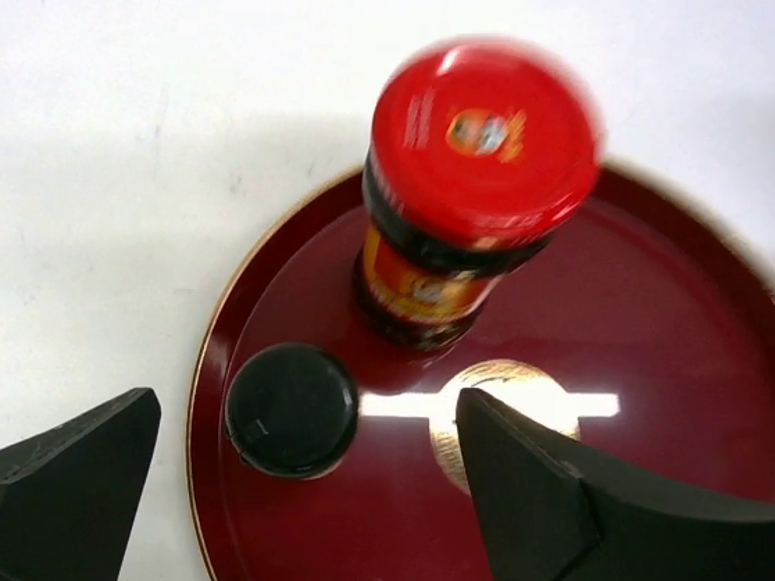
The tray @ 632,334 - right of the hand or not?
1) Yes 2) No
1)
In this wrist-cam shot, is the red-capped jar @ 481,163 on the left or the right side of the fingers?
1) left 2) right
2)
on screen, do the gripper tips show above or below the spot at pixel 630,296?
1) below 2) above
1)
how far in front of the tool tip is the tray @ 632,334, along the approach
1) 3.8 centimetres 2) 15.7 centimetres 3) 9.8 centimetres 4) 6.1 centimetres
3)
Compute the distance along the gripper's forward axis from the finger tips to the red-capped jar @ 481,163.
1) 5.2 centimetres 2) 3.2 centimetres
1)
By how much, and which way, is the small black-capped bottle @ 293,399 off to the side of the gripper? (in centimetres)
Left by 0.4 centimetres
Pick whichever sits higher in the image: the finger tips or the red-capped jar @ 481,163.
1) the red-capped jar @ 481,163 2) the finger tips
1)
